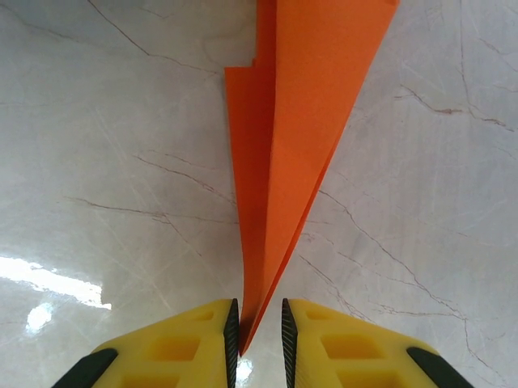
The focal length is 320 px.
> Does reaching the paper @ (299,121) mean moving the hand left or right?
For the paper @ (299,121), it's right.
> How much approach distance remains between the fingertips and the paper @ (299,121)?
Estimated 3cm.
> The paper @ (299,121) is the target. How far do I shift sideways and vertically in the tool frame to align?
It's 1cm to the right and 5cm up.
